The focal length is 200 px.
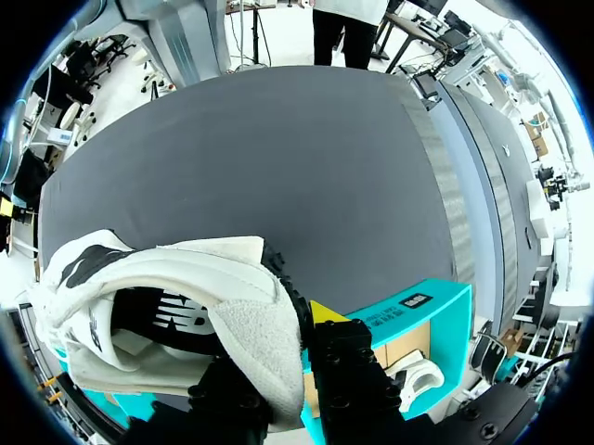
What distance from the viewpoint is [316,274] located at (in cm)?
36.3

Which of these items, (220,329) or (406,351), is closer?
(220,329)

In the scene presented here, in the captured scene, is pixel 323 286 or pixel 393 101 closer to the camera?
pixel 323 286

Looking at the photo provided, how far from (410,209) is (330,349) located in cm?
43.0

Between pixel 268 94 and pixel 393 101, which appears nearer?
pixel 268 94

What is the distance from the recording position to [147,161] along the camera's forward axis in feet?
1.150

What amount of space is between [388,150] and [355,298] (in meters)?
0.354

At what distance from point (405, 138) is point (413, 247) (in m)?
0.293

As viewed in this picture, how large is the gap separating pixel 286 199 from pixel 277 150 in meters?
0.109

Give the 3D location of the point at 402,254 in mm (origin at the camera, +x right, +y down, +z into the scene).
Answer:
(238, 61, 389)

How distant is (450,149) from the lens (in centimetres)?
66.9

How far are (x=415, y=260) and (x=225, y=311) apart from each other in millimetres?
448

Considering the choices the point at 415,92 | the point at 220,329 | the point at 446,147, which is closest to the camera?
the point at 220,329

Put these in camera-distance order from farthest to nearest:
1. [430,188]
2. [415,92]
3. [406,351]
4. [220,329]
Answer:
[415,92] > [430,188] > [406,351] > [220,329]

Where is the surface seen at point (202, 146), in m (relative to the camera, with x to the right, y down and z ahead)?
(-0.203, -0.178, 0.370)

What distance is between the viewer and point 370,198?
1.297 ft

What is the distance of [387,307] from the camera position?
328 mm

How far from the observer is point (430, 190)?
1.380ft

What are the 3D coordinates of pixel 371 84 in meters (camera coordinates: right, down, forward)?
(0.235, -0.439, 0.452)

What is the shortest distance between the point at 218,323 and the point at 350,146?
1.432 feet

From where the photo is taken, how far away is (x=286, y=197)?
0.375 meters

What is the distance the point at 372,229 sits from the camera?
0.387 m

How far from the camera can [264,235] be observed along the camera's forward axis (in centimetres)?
36.1
